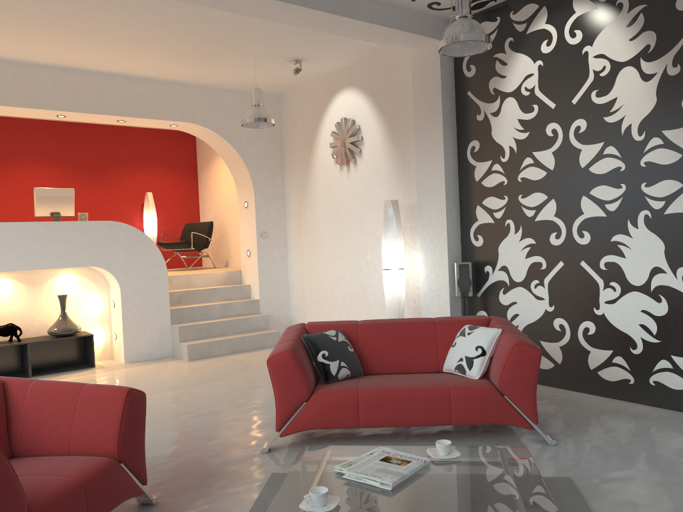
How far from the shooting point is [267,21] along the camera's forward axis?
18.5 ft

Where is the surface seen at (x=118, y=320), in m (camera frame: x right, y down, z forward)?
(-2.75, 0.79, 7.30)

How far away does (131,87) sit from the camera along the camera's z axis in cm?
726

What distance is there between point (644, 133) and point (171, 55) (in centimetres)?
481

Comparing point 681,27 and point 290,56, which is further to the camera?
point 290,56

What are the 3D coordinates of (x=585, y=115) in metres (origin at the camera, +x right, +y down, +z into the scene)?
(2.00, -1.16, 4.85)

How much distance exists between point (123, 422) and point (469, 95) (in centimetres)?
440

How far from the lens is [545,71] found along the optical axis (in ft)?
16.8

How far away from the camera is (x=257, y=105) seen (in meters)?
6.51

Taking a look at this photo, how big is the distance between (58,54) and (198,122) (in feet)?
6.23

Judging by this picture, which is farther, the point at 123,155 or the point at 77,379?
the point at 123,155

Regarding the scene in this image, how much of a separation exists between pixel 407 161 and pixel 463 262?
1.43m

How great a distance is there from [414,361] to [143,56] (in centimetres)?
456

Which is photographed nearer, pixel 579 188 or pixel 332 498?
pixel 332 498

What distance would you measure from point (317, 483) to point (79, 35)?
5.09 meters

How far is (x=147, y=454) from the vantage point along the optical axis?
3.98 meters

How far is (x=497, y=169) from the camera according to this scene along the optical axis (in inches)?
219

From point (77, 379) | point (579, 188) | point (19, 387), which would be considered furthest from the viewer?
point (77, 379)

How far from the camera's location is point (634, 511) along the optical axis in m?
2.88

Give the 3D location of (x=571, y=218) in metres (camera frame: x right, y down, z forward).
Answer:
(1.94, -0.32, 4.99)

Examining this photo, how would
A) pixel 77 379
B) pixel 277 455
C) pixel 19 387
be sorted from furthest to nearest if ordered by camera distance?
pixel 77 379 > pixel 277 455 > pixel 19 387

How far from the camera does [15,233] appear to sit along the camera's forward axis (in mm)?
6494

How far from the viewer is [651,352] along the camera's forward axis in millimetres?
4515
